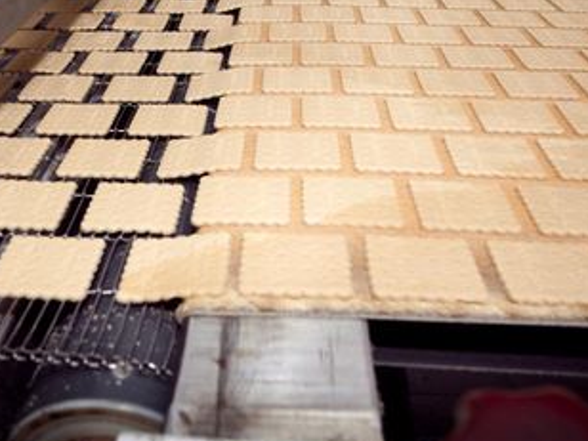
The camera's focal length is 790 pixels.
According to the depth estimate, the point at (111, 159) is 51 centimetres from the camera.
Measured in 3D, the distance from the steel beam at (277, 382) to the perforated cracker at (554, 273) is 16 centimetres.
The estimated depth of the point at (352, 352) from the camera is 34 centimetres.
